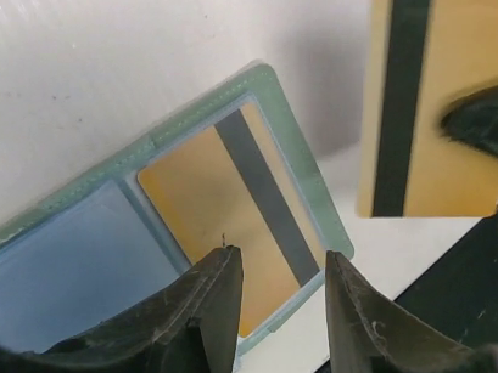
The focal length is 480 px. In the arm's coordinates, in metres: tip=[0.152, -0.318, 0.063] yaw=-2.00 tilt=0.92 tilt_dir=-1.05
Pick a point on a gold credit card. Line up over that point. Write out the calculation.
Gold credit card: at (222, 190)
Spot straight below the gripper: (202, 225)
Error right in the image: about 0.009 m
Error up in the image: about 0.013 m
Image right, in the arm's axes = (cos(yaw), sin(yaw)) = (cos(-2.00), sin(-2.00)) = (-0.416, -0.909)
Image up, in the arm's axes = (-sin(yaw), cos(yaw)) = (0.909, -0.416)
Move = error right * image right + error up * image up = 0.009 * (-0.416, -0.909) + 0.013 * (0.909, -0.416) = (0.008, -0.014) m
Goal = tip + move = (0.152, -0.318) + (0.008, -0.014) = (0.160, -0.332) m
Length of the move = sqrt(0.008^2 + (-0.014)^2) = 0.016 m
Lined up before the move (within 0.02 m)? 0.016 < 0.02, so yes
